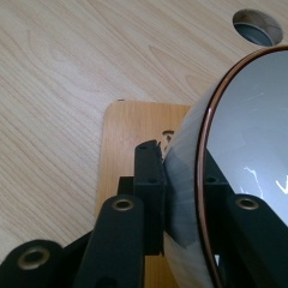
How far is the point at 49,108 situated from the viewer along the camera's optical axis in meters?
0.171

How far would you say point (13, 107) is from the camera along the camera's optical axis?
0.167m

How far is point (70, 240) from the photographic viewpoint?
0.450 ft

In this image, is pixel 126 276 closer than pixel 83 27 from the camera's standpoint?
Yes

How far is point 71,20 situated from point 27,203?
0.485ft

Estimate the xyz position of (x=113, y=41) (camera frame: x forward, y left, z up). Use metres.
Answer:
(0.207, 0.024, 0.081)

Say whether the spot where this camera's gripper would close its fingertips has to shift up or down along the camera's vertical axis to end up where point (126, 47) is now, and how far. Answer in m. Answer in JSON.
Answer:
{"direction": "up", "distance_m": 0.083}

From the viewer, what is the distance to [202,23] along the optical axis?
0.234 m

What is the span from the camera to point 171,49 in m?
0.213

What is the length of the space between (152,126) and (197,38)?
10.1cm

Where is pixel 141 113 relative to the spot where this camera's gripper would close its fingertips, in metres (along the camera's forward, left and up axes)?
(0.065, 0.012, 0.027)

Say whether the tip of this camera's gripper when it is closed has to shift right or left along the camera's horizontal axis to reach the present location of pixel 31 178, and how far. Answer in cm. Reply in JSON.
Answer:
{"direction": "left", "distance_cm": 7.4}

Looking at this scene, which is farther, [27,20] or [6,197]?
[27,20]

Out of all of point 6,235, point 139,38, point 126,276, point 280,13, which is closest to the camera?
point 126,276

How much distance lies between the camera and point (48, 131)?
0.536ft

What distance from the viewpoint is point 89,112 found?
0.174 m

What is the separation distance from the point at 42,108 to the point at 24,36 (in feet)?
0.219

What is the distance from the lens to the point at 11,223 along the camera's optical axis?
0.448 feet

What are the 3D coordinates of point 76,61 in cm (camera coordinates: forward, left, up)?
(19.2, 5.0, 6.0)

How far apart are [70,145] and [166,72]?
92 mm

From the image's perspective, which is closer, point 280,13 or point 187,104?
point 187,104

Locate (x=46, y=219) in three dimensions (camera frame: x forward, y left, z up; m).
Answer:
(0.140, 0.052, -0.040)

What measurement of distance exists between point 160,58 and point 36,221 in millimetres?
146

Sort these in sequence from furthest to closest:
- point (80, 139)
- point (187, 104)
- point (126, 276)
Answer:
point (187, 104), point (80, 139), point (126, 276)

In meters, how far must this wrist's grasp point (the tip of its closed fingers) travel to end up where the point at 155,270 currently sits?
0.059

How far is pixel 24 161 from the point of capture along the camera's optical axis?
0.153m

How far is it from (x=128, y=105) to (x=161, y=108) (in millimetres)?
23
